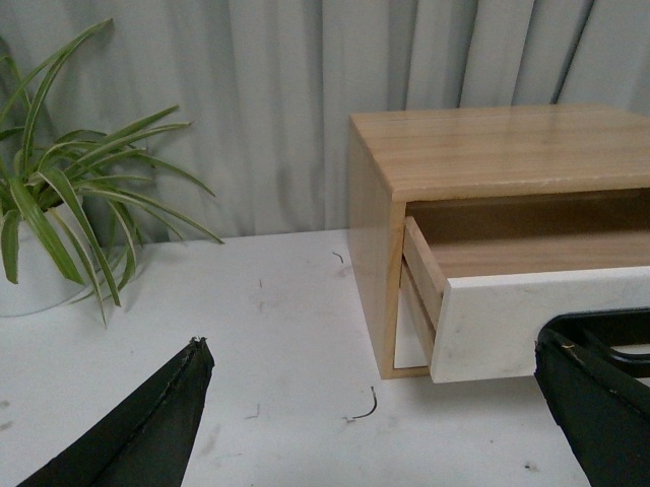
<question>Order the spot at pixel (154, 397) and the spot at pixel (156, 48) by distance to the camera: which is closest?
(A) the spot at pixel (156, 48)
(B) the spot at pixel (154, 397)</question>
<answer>(B) the spot at pixel (154, 397)</answer>
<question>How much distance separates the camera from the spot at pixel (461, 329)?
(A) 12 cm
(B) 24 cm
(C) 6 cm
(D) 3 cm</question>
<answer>(B) 24 cm</answer>
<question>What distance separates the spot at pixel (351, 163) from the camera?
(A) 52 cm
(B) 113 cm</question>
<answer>(A) 52 cm</answer>
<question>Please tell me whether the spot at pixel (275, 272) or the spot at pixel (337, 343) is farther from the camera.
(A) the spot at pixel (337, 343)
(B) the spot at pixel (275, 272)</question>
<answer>(B) the spot at pixel (275, 272)</answer>
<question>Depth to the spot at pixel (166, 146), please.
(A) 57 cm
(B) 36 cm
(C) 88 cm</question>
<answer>(A) 57 cm</answer>
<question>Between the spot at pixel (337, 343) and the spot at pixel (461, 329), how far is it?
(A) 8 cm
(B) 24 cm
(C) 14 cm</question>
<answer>(B) 24 cm</answer>
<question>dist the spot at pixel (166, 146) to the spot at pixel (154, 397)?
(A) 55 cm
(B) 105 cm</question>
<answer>(A) 55 cm</answer>
